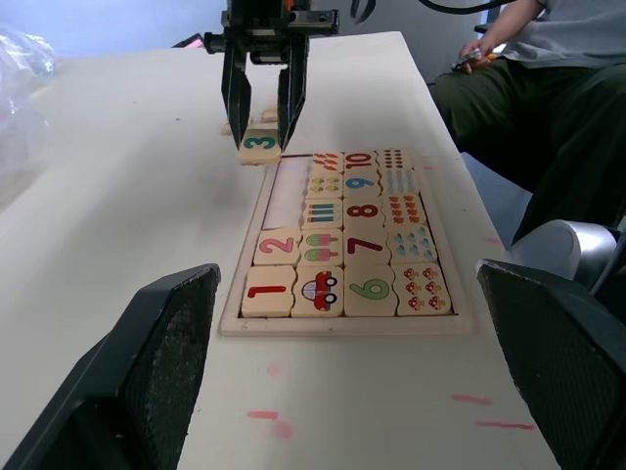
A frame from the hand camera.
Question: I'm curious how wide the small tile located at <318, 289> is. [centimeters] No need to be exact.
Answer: Close to 3 cm.

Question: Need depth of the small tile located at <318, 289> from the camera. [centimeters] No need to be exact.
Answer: I'd say 22 cm.

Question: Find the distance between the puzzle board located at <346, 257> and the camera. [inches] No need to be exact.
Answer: Somewhere near 9 in.

